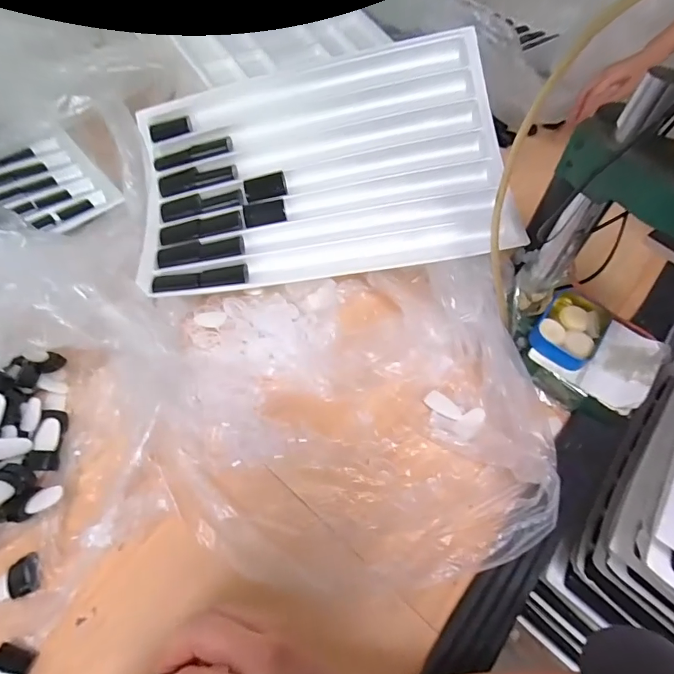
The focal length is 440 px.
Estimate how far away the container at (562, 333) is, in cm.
51.4
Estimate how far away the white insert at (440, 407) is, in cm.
48.9
